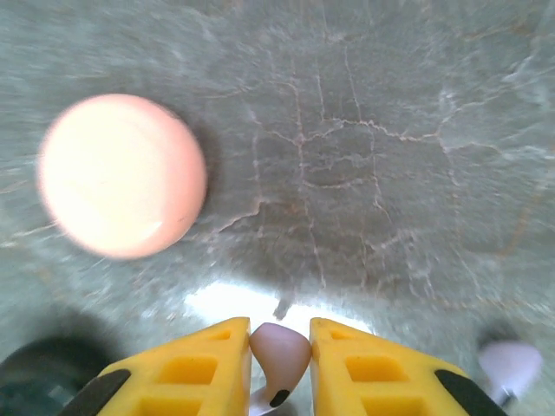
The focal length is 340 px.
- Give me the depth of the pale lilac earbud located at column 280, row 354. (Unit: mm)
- 88 mm
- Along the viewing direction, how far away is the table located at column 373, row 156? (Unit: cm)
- 10.3 cm
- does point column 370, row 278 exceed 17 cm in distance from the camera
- no
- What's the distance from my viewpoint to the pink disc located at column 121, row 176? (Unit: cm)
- 9.5 cm
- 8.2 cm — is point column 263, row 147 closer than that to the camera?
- no
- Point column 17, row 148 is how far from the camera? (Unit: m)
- 0.119 m
